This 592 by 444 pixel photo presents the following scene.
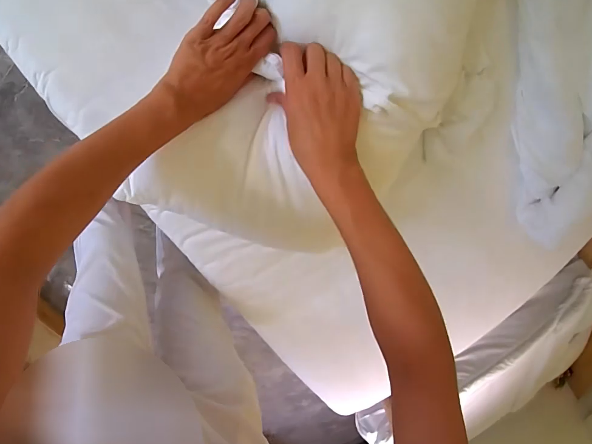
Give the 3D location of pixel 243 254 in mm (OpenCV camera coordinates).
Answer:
(-97, 60, 686)

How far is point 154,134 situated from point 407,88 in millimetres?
289

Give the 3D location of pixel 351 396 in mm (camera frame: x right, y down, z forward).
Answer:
(234, 639, 1271)

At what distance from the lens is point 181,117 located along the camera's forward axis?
15.20 inches

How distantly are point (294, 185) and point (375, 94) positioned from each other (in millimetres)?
156

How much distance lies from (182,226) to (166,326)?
0.241 meters

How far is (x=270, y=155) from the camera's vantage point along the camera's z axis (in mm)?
463

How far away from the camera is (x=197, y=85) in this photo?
38.5 cm

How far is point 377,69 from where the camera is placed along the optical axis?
1.270 feet

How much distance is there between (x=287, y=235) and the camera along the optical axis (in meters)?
0.569

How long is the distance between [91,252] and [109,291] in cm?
10.1

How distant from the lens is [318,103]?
386 millimetres

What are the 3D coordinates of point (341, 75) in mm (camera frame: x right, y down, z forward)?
(57, -163, 400)

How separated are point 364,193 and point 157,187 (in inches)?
9.92

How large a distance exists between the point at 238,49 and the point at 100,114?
0.239m

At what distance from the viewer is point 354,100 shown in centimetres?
40.1

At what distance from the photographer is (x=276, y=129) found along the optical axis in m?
0.465

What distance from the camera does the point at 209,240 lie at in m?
0.643
